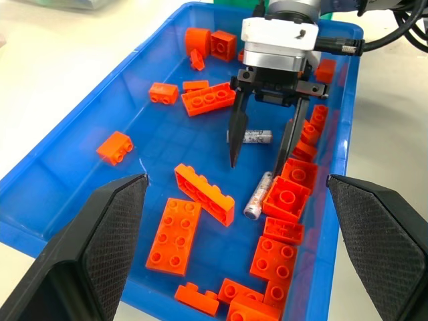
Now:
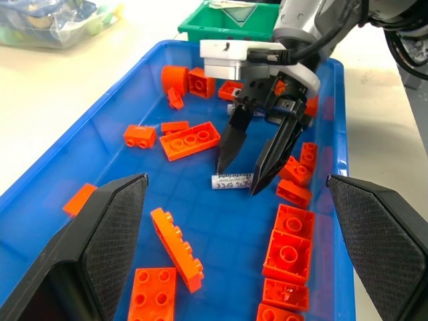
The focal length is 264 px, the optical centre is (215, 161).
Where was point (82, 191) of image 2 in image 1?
[112, 137]
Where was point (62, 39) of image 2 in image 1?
[93, 0]
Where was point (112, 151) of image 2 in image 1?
[138, 105]
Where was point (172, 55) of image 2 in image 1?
[196, 17]
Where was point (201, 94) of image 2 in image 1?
[222, 57]
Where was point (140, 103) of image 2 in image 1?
[165, 63]
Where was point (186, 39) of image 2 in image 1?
[211, 1]
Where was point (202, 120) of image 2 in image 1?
[221, 81]
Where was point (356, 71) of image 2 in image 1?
hidden
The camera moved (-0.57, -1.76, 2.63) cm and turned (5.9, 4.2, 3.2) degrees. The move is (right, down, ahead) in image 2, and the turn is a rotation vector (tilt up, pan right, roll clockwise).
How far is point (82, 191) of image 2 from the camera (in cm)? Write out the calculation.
Same point in image 1: (112, 137)
Lens distortion: small
With the camera's turn undone = (112, 137) rotated by (-5.9, -4.2, -3.2) degrees = (89, 170)
Parallax in y = 170 - 191 = -21 px
Pixels from centre = 170 - 161 = 9 px
Depth = (focal length · move down - pixels from centre · move ahead) / parallax = (264 · (-1.76) - 9 · 2.63) / (-21) = (-464.64 - 23.67) / (-21) = -488.31 / (-21) = 23.3 cm
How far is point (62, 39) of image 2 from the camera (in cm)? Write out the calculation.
Same point in image 1: (93, 0)
Lens distortion: too large to triangulate
Depth ≈ 45.5 cm
